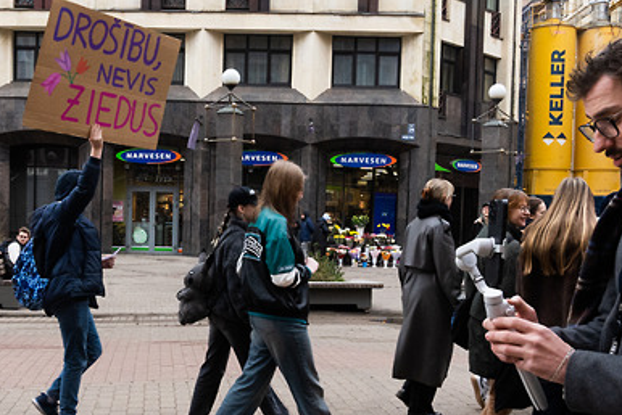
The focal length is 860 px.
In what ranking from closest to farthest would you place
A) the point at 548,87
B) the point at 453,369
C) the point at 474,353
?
the point at 474,353
the point at 453,369
the point at 548,87

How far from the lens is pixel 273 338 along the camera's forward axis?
5.36 metres

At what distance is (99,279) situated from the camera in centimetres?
613

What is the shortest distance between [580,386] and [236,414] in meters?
3.91

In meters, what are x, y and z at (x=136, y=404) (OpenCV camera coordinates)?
(-1.56, 1.76, 7.49)

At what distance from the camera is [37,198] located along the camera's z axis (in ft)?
105

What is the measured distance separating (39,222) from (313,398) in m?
2.42

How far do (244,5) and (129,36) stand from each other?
2551 centimetres

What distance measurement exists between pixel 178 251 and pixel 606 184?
15697 millimetres

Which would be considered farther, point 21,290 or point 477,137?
point 477,137

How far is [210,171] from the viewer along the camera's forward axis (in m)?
31.3

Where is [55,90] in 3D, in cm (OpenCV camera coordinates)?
(-188, -86, 629)

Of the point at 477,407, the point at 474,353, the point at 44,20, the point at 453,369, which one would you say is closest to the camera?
the point at 474,353

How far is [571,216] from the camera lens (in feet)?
17.2

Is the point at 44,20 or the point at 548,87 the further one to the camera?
the point at 44,20

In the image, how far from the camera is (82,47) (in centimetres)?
660

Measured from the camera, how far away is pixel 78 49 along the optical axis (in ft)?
21.5

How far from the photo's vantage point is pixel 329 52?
1253 inches

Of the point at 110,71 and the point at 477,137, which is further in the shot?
the point at 477,137

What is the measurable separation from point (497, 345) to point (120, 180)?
103ft

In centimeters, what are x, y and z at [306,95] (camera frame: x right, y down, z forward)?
(-17, -405, 3156)

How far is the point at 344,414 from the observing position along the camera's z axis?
732 centimetres

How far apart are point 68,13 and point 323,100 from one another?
82.4 feet
